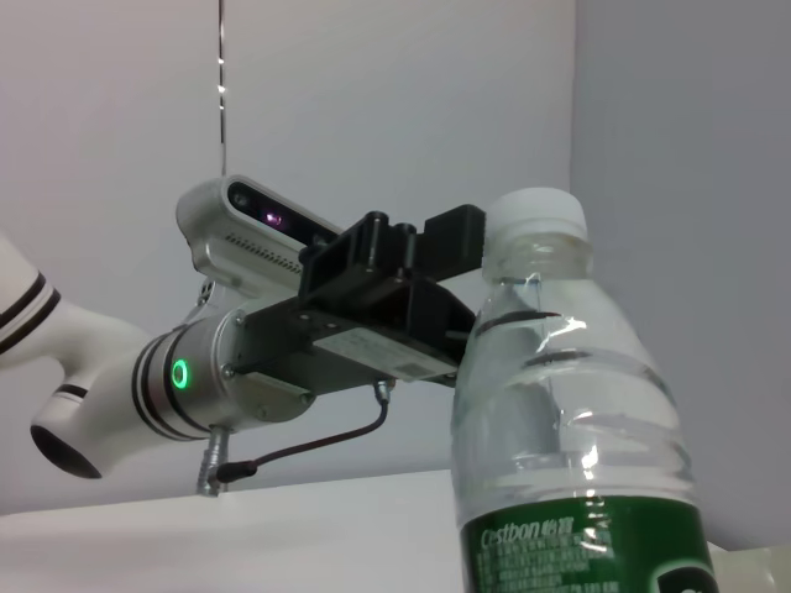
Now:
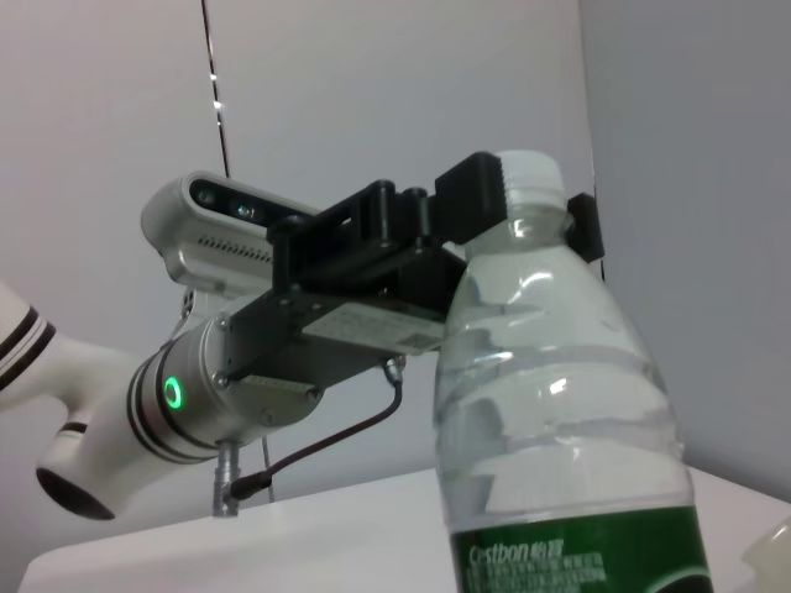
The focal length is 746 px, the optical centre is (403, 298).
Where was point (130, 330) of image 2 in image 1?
[115, 301]
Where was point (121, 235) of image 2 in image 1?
[116, 207]
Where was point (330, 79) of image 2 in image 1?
[333, 78]
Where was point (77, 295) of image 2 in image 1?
[66, 262]
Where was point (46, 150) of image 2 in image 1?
[50, 117]
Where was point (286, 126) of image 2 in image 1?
[286, 119]
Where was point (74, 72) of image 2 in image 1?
[86, 44]
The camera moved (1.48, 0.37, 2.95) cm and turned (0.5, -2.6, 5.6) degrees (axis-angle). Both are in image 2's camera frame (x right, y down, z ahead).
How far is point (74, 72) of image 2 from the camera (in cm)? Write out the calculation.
Same point in image 1: (86, 44)
Lens distortion: small
Corrected for the turn = (86, 44) rotated by (-0.5, 2.6, -5.6) degrees = (104, 86)
Parallax in x = 104 - 74 = 30 px
Pixels from centre = 104 - 403 = -299 px
Depth = (focal length * move right - pixels from centre * move ahead) / parallax = (746 * 1.48 - (-299) * 2.95) / 30 = (1104.08 - (-882.05)) / 30 = 1986.13 / 30 = 66.2 cm
